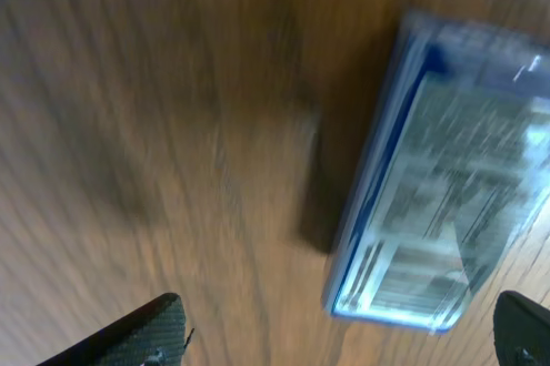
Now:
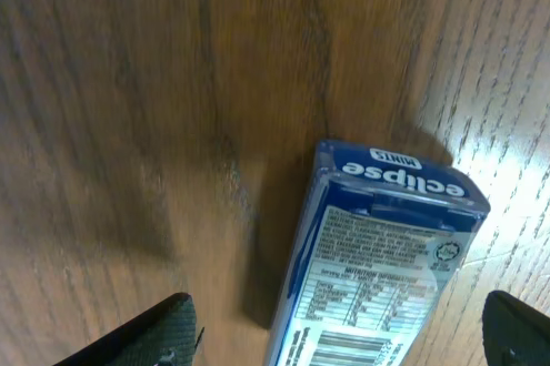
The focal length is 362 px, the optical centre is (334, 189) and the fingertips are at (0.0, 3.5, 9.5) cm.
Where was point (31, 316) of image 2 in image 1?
[85, 234]
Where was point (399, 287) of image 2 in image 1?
[497, 191]
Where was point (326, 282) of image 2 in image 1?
[409, 184]
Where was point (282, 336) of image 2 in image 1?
[351, 254]
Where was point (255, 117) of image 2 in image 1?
out of view
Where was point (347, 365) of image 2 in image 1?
[420, 289]
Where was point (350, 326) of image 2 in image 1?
[430, 242]
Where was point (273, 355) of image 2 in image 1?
[338, 277]
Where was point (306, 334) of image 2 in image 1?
[379, 249]
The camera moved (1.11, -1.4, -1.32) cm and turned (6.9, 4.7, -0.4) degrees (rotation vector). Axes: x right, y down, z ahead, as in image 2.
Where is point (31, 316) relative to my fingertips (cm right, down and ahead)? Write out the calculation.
In image 1: (85, 234)
Lens distortion: small
Corrected for the turn = (85, 234) rotated by (-6.9, -4.7, 0.4) degrees = (31, 282)
Shift in y = 282 - 316 = -34 px
Pixels from centre = 282 - 189 = 93 px
Depth = (focal length * move down - pixels from centre * move ahead) / shift = (362 * (-1.4) - 93 * (-1.32)) / (-34) = (-506.8 - (-122.76)) / (-34) = -384.04 / (-34) = 11.3 cm
Right of the camera = (x - centre x) * depth / focal length = (31 - 334) * 11.3 / 362 = -9.5 cm
Down from the camera = (y - centre y) * depth / focal length = (316 - 189) * 11.3 / 362 = 4.0 cm
From the fingertips = (right, down, depth) - fingertips = (-9.5, 4.0, 11.3) - (0.0, 3.5, 9.5) = (-9.5, 0.5, 1.8) cm
Between the fingers? no
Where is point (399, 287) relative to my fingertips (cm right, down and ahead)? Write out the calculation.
In image 1: (497, 191)
Lens distortion: small
Corrected for the turn = (497, 191) rotated by (-6.9, -4.7, 0.4) degrees = (463, 235)
Shift in x = 463 - 399 = 64 px
Pixels from centre = 463 - 334 = 129 px
Depth = (focal length * move right - pixels from centre * move ahead) / shift = (362 * 1.11 - 129 * (-1.32)) / 64 = (401.82 - (-170.28)) / 64 = 572.1 / 64 = 8.9 cm
Right of the camera = (x - centre x) * depth / focal length = (399 - 334) * 8.9 / 362 = 1.6 cm
Down from the camera = (y - centre y) * depth / focal length = (287 - 189) * 8.9 / 362 = 2.4 cm
From the fingertips = (right, down, depth) - fingertips = (1.6, 2.4, 8.9) - (0.0, 3.5, 9.5) = (1.6, -1.1, -0.6) cm
Between the fingers? maybe
